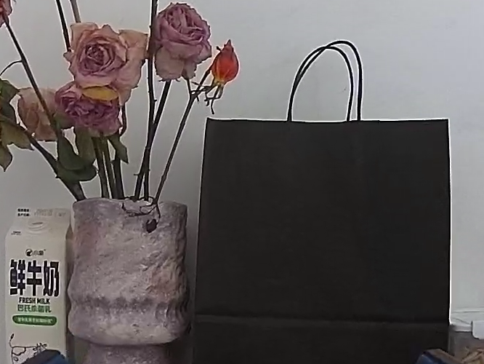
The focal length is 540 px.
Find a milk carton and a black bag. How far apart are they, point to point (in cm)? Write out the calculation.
Milk carton: pixel (35, 243), depth ≈ 57.0 cm
Black bag: pixel (321, 286), depth ≈ 51.8 cm
Gap across the image ≈ 30.7 cm
Depth gap = 57.0 - 51.8 = 5.2 cm
Straight-line distance = √(gap across the image² + depth gap²) = √(30.7² + 5.2²) = 31.1 cm
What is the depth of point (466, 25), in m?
0.623
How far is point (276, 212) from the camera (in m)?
0.532
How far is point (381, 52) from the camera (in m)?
0.632
